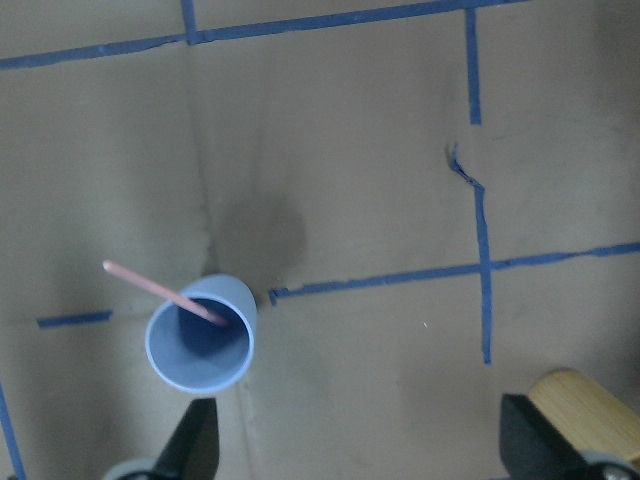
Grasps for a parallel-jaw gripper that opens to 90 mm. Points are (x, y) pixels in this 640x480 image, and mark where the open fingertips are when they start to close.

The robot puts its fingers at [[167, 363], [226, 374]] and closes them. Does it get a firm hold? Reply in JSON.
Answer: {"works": false, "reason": "too_narrow"}

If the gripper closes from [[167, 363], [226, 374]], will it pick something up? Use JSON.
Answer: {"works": false, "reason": "too_narrow"}

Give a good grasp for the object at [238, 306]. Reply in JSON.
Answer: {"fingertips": [[145, 356], [257, 365]]}

